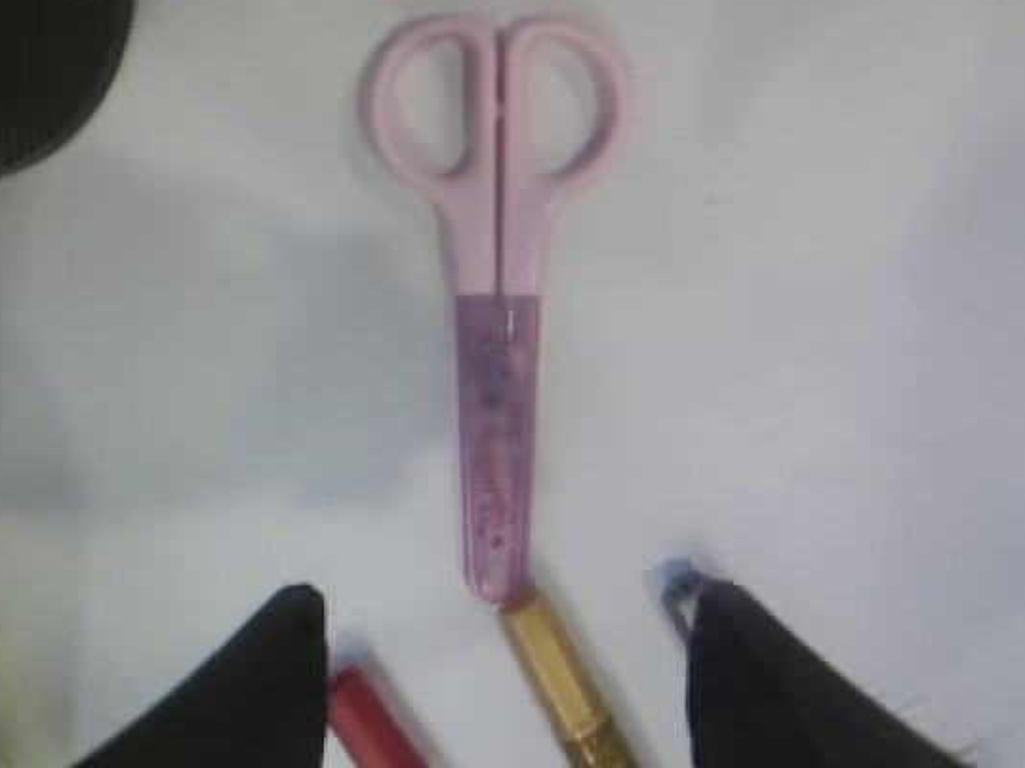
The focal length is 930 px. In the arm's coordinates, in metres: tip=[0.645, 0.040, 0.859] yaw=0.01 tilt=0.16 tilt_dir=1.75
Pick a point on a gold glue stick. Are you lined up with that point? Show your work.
Gold glue stick: pixel (595, 747)
Going straight down, the gripper lands at: (513, 465)
Offset right in the picture ≈ 0.018 m
Offset up in the picture ≈ -0.062 m
Picture right, in the arm's axes = (cos(yaw), sin(yaw)) = (cos(0.01), sin(0.01)) = (1.000, 0.010)
Picture up, in the arm's axes = (-sin(yaw), cos(yaw)) = (-0.010, 1.000)
Move = offset right × picture right + offset up × picture up = 0.018 × (1.000, 0.010) + (-0.062) × (-0.010, 1.000) = (0.019, -0.062) m
Goal = tip + move = (0.645, 0.040) + (0.019, -0.062) = (0.664, -0.022) m
Distance to move = √(0.019² + (-0.062)²) = 0.065 m
Lined up (within 0.02 m)? 0.065 ≥ 0.02, so no
